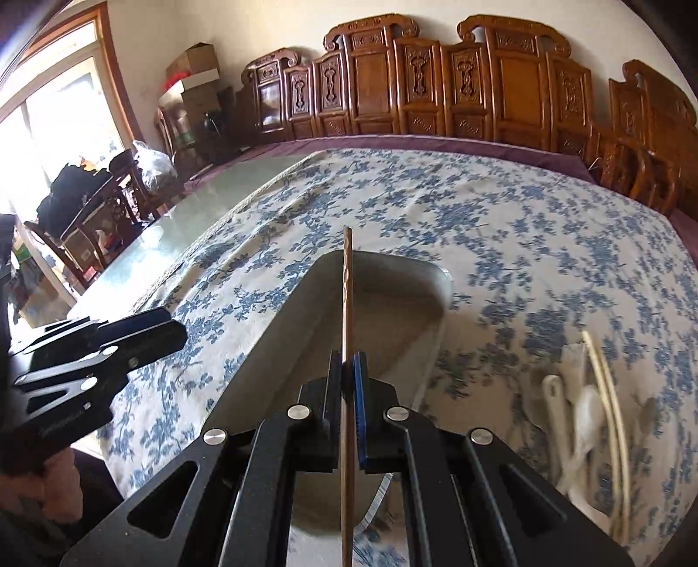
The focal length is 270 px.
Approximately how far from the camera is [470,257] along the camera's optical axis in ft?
0.928

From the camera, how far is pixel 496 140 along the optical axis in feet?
2.918

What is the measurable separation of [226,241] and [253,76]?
1.655 m

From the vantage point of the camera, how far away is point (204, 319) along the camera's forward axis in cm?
29.7

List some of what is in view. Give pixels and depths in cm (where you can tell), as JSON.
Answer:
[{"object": "empty grey-white tray", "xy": [392, 300], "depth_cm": 25.7}, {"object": "brown wooden chopstick", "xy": [347, 284]}]

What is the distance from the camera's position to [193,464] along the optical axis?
0.054 metres

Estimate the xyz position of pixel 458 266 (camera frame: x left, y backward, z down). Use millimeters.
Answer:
(-122, -277, -30)

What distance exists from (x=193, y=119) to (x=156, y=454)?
194.9 cm

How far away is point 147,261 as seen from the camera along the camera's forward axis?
466 millimetres

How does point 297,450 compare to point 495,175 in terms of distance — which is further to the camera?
point 495,175

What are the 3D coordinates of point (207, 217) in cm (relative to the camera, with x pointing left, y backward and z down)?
(31.4, -52.9, -17.2)

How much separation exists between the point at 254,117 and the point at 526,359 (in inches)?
76.79

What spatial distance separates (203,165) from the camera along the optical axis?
143.1 centimetres

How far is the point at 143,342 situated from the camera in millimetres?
108

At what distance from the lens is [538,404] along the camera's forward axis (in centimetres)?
15.8

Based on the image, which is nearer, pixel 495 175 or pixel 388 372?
pixel 388 372

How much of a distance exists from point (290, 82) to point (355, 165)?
1.226m

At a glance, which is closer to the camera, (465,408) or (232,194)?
(465,408)
